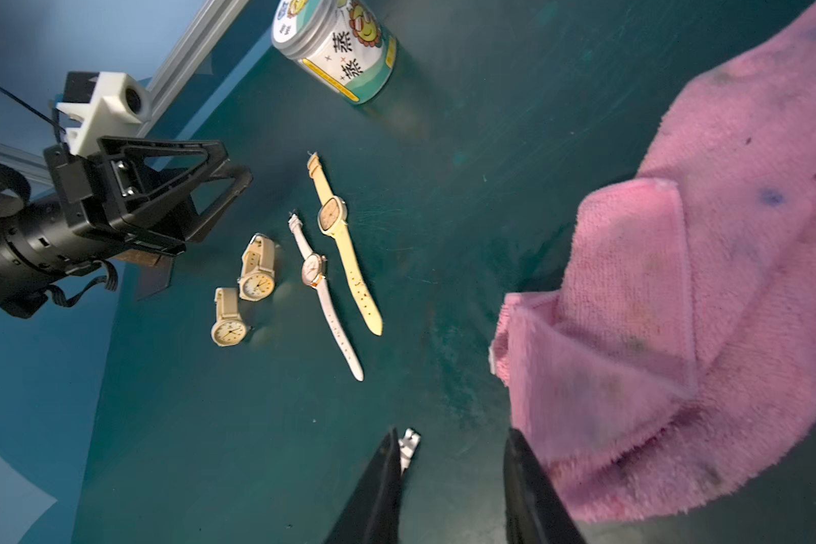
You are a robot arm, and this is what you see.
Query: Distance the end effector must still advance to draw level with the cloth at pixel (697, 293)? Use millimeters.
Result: About 66 mm along the axis.
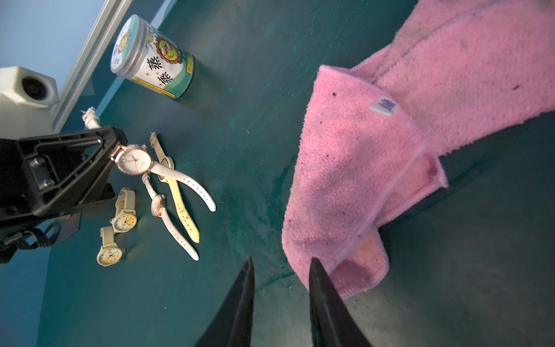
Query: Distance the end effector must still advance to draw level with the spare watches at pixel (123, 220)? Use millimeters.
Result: About 186 mm along the axis.
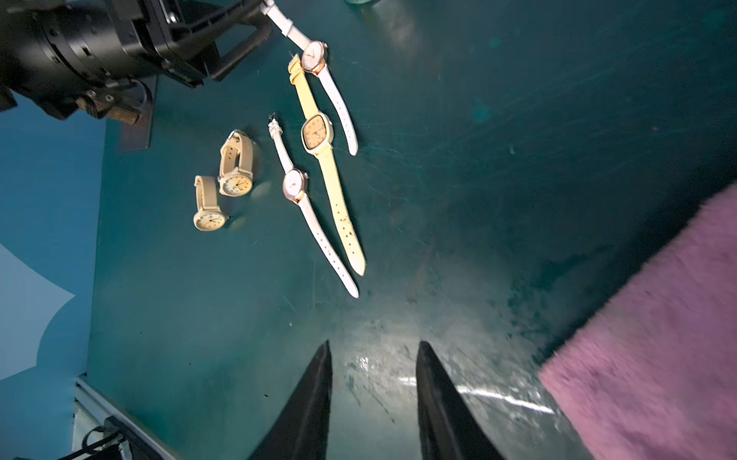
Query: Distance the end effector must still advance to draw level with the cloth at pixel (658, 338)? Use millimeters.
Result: About 16 mm along the axis.
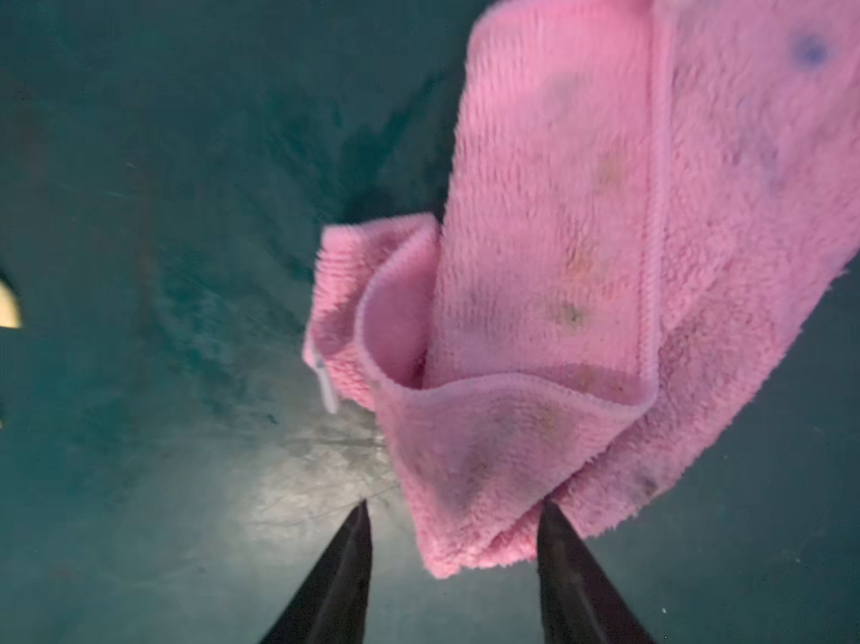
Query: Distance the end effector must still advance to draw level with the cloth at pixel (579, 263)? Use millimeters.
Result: About 36 mm along the axis.
